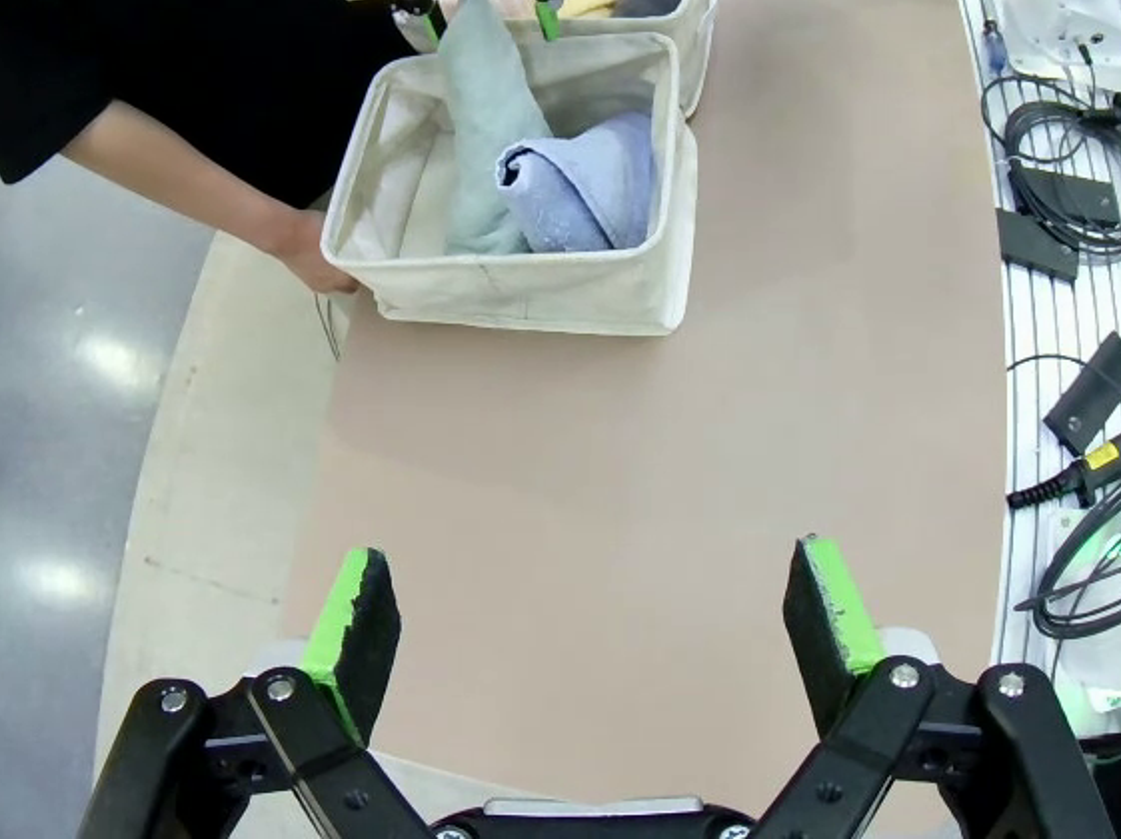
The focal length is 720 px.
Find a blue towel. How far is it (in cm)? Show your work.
Pixel: (578, 194)
Edges: (573, 140), (583, 251)
Apparent size = √((583 - 573)² + (251 - 140)²) = 111 px
True size ≈ 8.3 cm
Distance from the camera = focal length × true size / apparent size = 720 × 8.3 / 111 = 53.8 cm
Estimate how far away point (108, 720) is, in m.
1.451
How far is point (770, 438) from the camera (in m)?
0.568
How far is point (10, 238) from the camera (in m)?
2.110
